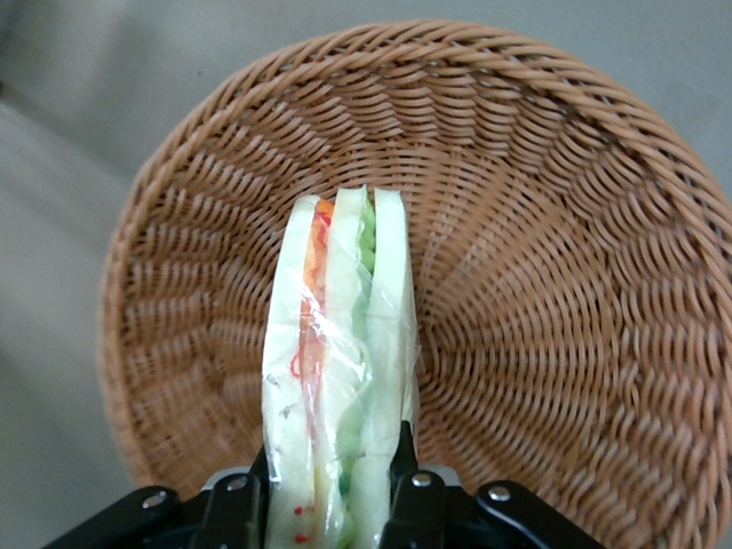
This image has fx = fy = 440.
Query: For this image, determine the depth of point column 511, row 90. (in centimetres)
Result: 18.0cm
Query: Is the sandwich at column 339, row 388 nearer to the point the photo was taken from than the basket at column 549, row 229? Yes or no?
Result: yes
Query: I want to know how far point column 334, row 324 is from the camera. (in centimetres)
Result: 15.1cm
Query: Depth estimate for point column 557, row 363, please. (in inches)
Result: 8.8in
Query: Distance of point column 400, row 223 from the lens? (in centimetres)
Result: 18.1cm
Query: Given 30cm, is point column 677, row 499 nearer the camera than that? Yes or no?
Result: yes
